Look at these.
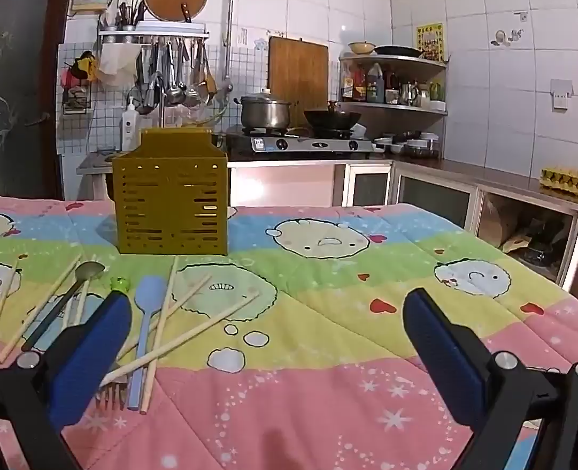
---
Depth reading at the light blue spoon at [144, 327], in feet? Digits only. 0.9
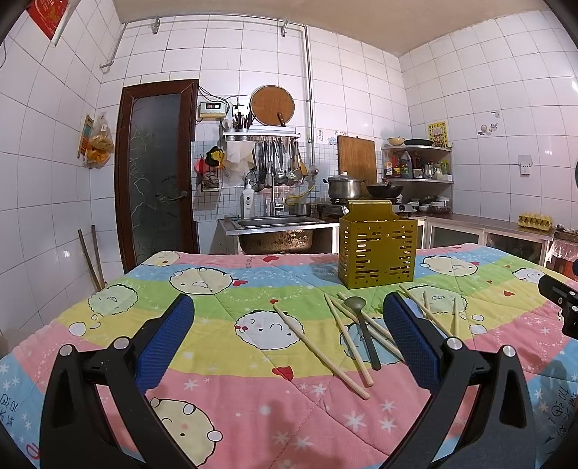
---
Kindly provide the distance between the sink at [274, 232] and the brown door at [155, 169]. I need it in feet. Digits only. 3.4
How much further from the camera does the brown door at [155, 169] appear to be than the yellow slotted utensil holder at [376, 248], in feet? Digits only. 3.4
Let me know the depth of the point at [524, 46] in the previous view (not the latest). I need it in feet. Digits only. 4.3
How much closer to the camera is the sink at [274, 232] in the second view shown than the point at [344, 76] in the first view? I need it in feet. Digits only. 2.5
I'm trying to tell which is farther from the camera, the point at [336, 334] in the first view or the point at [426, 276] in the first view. point at [426, 276] in the first view
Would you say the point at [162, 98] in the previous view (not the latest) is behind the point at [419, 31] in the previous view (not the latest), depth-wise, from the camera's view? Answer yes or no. no
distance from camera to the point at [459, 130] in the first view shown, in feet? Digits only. 6.2
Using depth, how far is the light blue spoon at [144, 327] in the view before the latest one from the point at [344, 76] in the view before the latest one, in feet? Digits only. 7.1
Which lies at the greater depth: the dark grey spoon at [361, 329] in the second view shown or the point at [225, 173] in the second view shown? point at [225, 173] in the second view shown
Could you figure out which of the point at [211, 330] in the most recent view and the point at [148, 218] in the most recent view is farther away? point at [148, 218] in the most recent view
